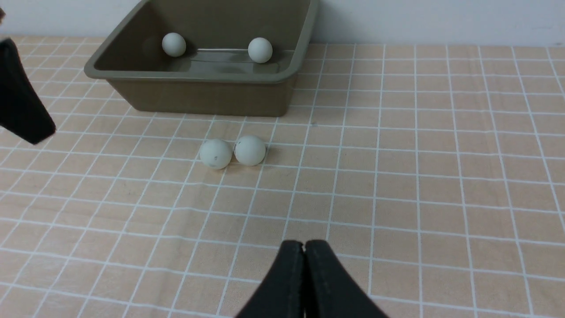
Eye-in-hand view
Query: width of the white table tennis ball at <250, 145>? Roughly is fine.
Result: 4 centimetres
